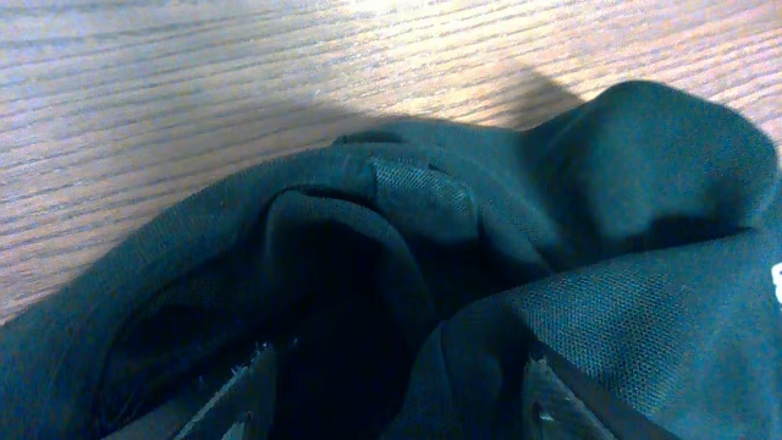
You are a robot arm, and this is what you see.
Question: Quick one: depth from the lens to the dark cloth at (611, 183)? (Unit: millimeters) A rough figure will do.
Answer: It's roughly 152 millimeters from the lens.

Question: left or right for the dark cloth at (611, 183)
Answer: I'm going with right.

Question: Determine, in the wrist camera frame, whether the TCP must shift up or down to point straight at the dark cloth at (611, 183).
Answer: Looks like up.

